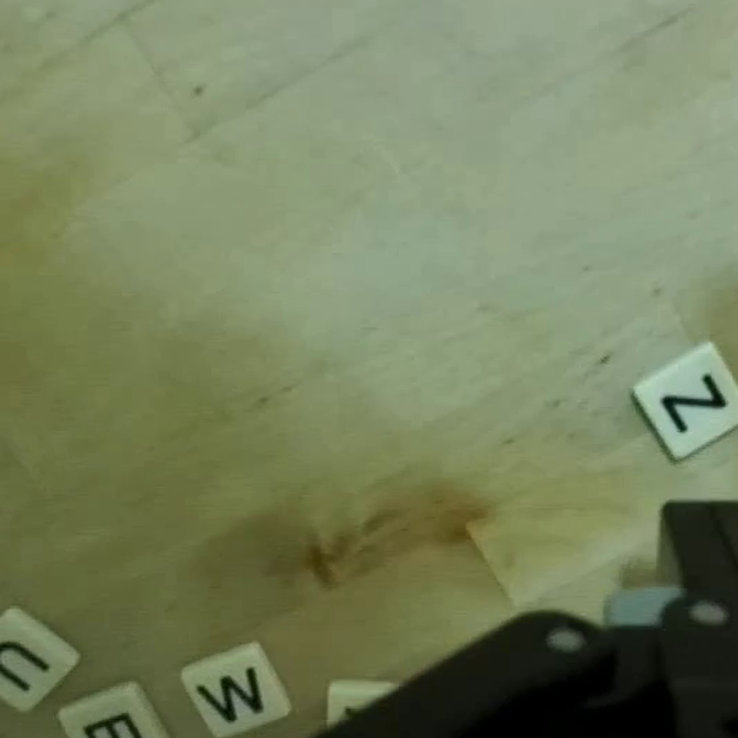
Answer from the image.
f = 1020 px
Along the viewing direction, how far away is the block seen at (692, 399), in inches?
Somewhere near 8.2 inches.

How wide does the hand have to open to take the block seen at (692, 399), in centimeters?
roughly 1.9 centimeters

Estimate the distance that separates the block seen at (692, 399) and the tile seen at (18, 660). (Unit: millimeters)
155 millimeters

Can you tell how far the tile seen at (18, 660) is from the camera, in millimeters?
Maybe 222 millimeters.

